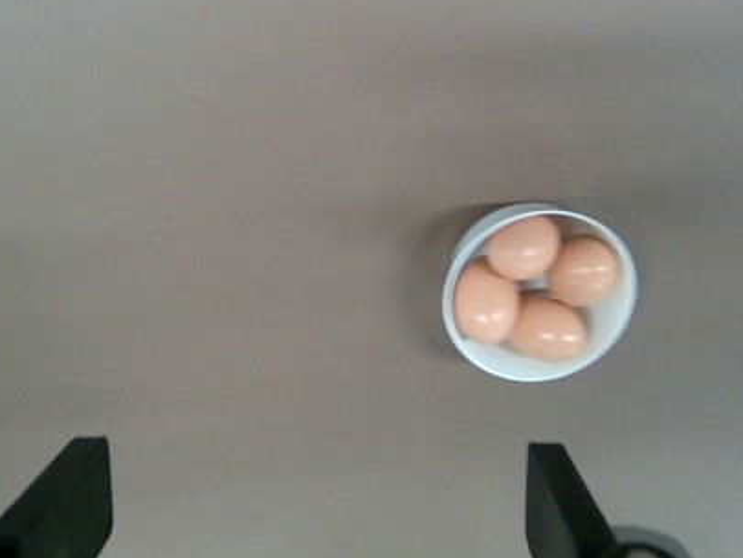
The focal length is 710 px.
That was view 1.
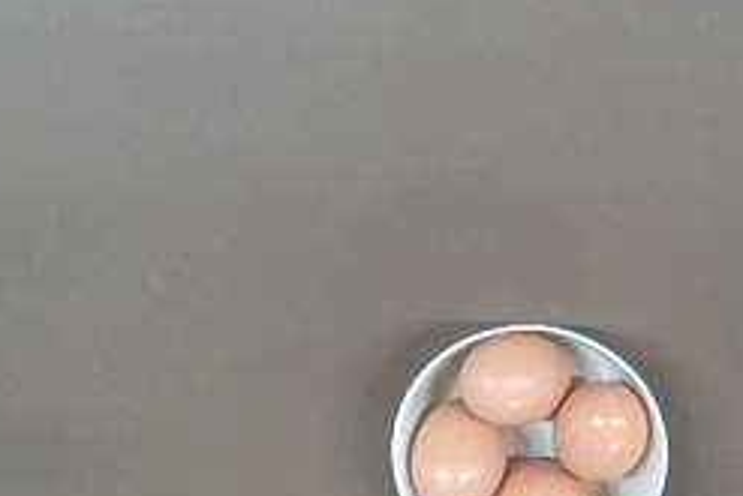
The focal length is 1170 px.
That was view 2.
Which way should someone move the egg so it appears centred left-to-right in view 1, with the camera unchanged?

left

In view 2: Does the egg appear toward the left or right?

right

